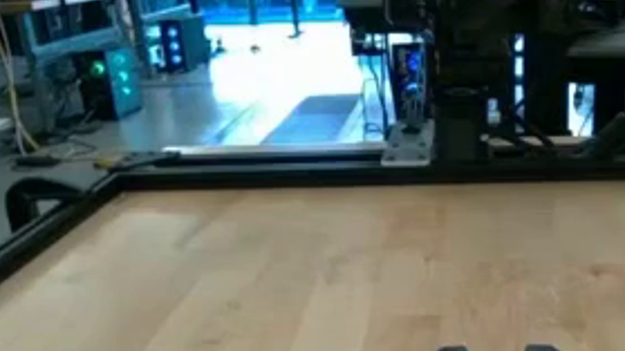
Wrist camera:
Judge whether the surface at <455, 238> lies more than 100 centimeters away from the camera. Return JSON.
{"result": false}
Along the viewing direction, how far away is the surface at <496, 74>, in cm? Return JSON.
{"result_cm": 71.2}
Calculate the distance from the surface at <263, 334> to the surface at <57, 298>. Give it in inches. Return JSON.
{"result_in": 7.0}
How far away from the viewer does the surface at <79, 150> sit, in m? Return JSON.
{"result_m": 4.038}
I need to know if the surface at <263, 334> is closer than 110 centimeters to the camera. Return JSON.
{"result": true}
